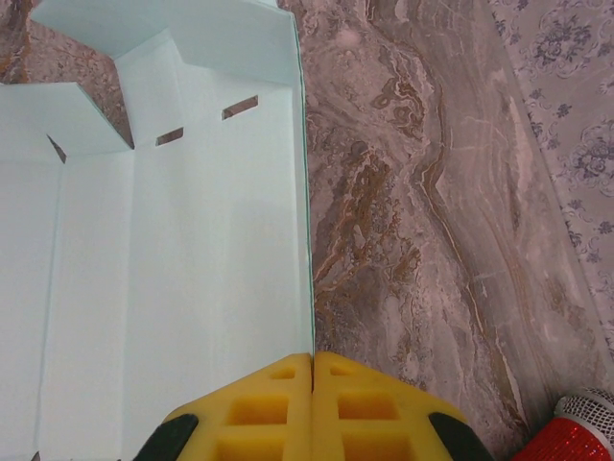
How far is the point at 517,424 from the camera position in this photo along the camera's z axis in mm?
274

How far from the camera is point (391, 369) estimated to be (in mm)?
246

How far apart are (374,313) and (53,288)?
0.597 ft

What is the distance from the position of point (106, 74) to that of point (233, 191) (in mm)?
130

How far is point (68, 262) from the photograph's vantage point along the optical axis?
173 millimetres

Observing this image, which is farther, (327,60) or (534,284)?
(534,284)

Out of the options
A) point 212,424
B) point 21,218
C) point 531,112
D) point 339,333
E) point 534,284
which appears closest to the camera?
point 212,424

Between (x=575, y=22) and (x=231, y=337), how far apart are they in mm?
393

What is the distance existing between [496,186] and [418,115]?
0.301ft

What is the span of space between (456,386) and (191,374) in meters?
0.190

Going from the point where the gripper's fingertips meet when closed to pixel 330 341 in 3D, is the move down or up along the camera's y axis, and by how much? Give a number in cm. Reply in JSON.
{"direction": "down", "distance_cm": 3.4}

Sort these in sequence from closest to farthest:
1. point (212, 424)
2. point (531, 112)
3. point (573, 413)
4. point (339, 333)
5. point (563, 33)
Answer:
point (212, 424)
point (339, 333)
point (573, 413)
point (563, 33)
point (531, 112)

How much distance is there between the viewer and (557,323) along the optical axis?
311 mm

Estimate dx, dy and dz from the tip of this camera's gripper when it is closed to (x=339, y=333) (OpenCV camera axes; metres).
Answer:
(0.018, 0.030, 0.144)

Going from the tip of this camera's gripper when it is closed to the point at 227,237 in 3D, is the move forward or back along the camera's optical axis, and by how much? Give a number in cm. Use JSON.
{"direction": "forward", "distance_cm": 6.5}

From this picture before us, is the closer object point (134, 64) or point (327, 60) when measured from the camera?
point (134, 64)

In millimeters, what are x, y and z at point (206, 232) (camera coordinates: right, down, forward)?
(-45, 1, 166)

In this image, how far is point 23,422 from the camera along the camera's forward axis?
166 millimetres

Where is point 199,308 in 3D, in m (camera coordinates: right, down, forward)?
(-0.048, 0.034, 0.164)

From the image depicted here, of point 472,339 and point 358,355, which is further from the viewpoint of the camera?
point 472,339

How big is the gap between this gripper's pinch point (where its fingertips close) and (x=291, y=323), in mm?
39

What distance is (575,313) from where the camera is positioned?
32.1 centimetres

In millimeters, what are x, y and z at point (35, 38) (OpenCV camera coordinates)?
(-153, -107, 208)

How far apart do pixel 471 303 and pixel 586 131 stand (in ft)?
0.665

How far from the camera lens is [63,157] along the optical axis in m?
0.178

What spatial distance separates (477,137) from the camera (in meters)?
0.322

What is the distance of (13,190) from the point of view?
6.63 inches
